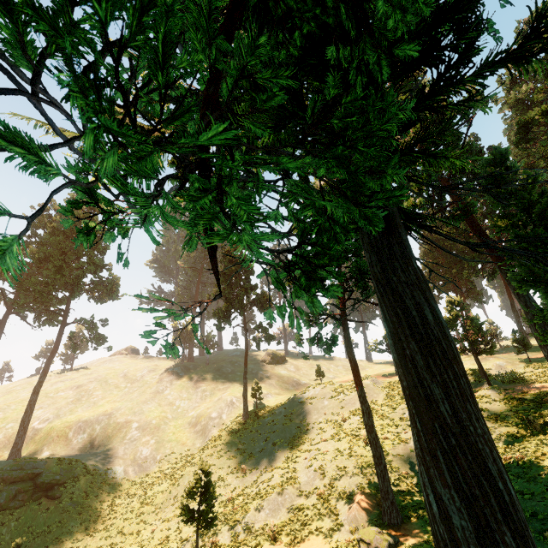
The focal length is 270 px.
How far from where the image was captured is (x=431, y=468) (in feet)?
18.2

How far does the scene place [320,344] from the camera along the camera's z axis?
17906 millimetres

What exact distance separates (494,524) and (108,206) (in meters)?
8.06

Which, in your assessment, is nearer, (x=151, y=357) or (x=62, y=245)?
(x=62, y=245)

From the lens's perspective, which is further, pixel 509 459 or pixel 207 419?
pixel 207 419

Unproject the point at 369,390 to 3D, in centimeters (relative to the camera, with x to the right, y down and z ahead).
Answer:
(1061, 1289, 3045)

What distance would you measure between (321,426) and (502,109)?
44206mm

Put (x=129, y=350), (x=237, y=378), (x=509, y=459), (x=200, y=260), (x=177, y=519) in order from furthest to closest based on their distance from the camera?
(x=129, y=350) > (x=200, y=260) > (x=237, y=378) > (x=177, y=519) > (x=509, y=459)

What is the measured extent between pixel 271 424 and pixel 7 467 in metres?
23.7

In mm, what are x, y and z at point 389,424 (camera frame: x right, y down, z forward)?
(9260, 12083, 22031)

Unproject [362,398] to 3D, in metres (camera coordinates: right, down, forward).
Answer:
(4.99, 7.01, 15.41)

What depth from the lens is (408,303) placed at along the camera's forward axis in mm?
6586

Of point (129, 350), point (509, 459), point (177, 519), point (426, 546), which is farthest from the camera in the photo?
point (129, 350)

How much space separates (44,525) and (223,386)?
26.9 meters

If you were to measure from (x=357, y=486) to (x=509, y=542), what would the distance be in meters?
13.9

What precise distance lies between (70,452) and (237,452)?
22.5 meters

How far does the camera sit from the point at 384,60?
3.15 metres

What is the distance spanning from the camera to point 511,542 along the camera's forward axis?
4695 millimetres

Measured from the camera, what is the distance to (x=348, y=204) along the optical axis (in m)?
2.66

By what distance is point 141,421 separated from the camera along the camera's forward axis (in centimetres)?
3722

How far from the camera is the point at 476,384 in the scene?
2722 centimetres

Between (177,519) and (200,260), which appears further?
(200,260)

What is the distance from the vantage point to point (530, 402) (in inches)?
725
